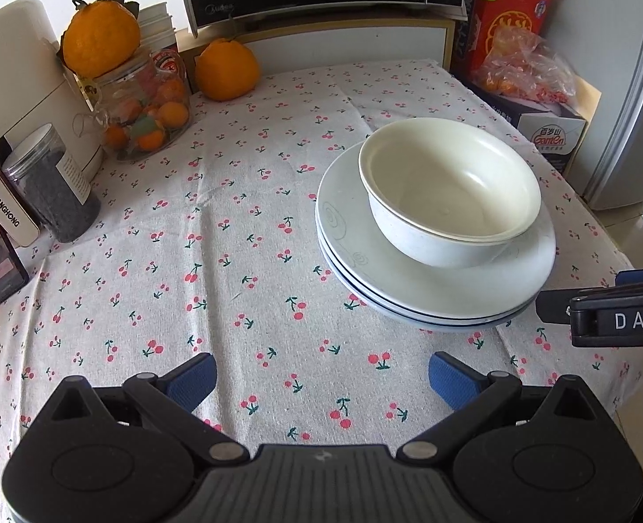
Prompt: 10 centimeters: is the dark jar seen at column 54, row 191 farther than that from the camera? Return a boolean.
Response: true

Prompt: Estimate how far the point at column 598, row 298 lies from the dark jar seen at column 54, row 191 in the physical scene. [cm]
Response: 41.9 centimeters or so.

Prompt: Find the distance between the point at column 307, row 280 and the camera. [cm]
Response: Roughly 23.9 centimeters.

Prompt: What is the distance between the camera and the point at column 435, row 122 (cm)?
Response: Maybe 21.6 centimeters.

